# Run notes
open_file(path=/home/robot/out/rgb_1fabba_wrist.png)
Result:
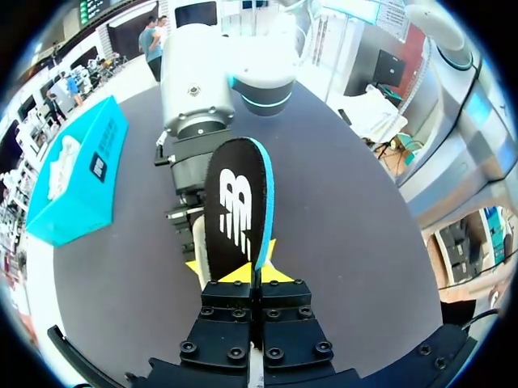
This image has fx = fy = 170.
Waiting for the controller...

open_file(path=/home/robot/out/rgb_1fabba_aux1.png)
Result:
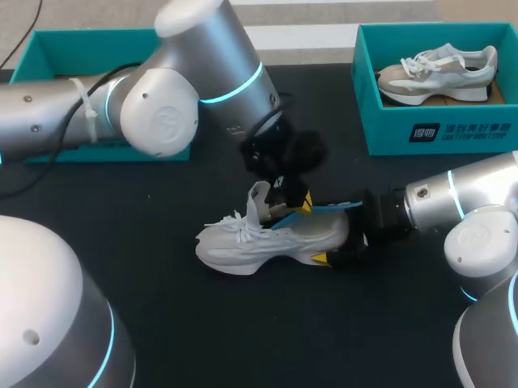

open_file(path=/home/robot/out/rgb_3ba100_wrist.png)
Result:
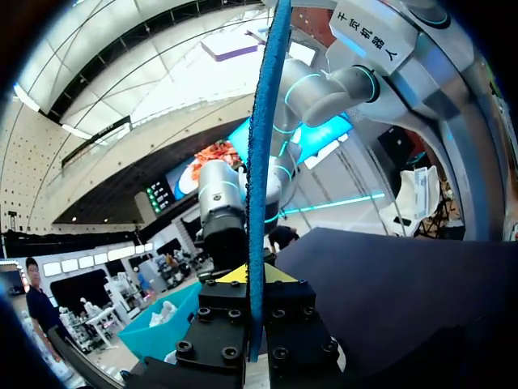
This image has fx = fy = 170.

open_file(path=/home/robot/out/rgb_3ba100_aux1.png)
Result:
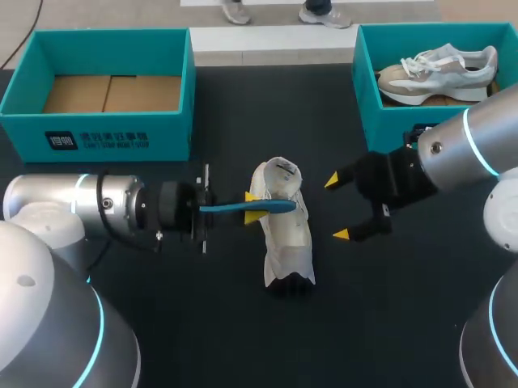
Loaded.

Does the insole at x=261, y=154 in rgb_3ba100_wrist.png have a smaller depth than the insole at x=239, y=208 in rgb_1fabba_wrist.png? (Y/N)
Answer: Y
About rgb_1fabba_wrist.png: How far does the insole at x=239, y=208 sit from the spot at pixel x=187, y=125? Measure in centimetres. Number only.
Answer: 13.1
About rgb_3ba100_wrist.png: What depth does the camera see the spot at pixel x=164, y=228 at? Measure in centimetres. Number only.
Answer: 625.2
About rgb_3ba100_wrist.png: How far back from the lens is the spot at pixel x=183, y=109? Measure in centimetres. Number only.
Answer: 515.6
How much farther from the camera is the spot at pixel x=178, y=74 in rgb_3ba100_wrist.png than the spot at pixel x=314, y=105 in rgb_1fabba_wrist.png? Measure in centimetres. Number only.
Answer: 330.4
